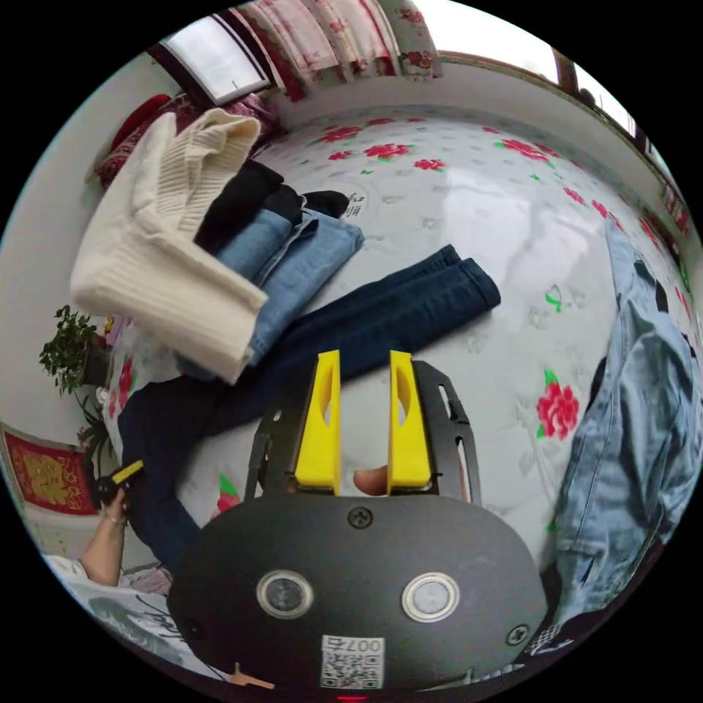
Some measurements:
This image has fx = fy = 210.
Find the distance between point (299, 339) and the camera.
Approximately 34.7 cm
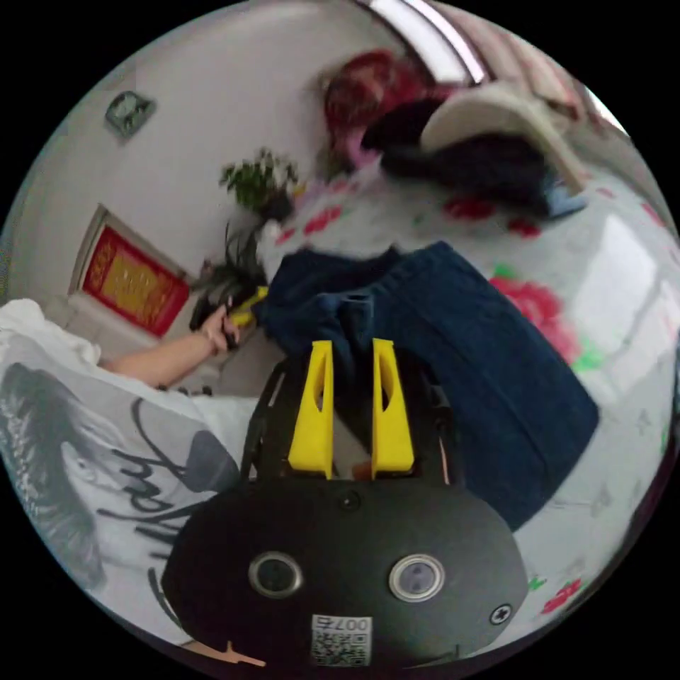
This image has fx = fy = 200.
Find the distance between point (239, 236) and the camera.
Approximately 109.0 cm
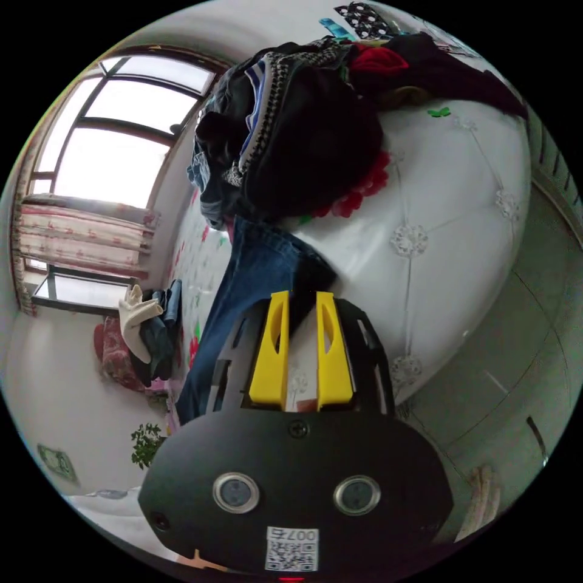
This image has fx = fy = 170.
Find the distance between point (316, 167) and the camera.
Approximately 16.5 cm
